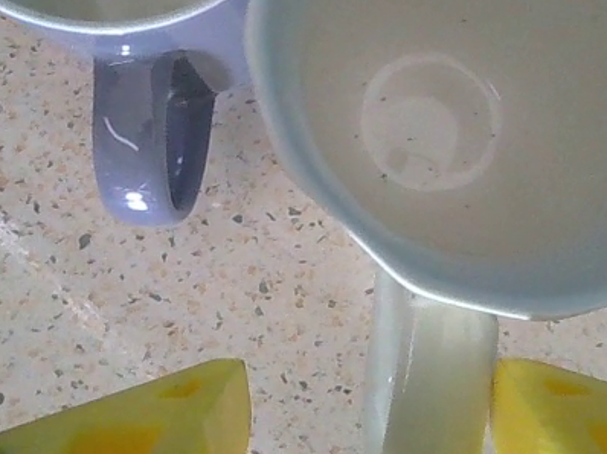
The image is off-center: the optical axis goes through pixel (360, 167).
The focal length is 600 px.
**Question:** Relative to the gripper's fingertips, what are the x, y and z of the handle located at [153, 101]? Camera axes x right, y down, z forward; units centimetres.
**Answer:** -4.3, -4.8, 2.7

**Question:** Express the mug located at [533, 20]'s location in a fingertip-centered frame whose axes match the camera (x right, y down, z forward). Units: centimetres.
**Answer:** 3.4, -6.5, 3.0

